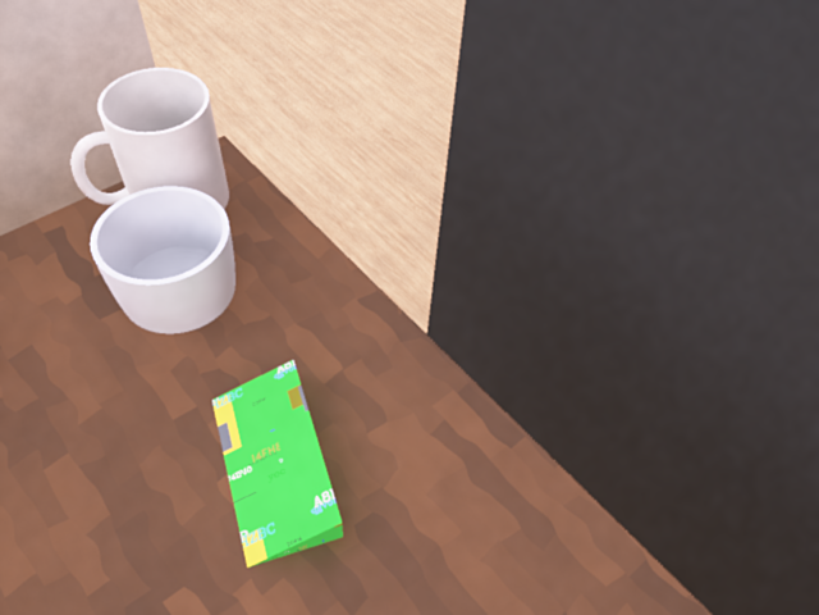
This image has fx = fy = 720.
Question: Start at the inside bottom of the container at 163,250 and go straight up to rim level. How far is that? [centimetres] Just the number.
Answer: 6

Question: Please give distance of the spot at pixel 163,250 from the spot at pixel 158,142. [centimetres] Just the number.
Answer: 10

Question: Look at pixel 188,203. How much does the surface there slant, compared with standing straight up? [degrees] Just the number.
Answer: 1

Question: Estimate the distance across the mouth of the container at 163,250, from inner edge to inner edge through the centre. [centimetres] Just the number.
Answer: 10

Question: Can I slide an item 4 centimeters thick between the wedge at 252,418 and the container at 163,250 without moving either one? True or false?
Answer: true

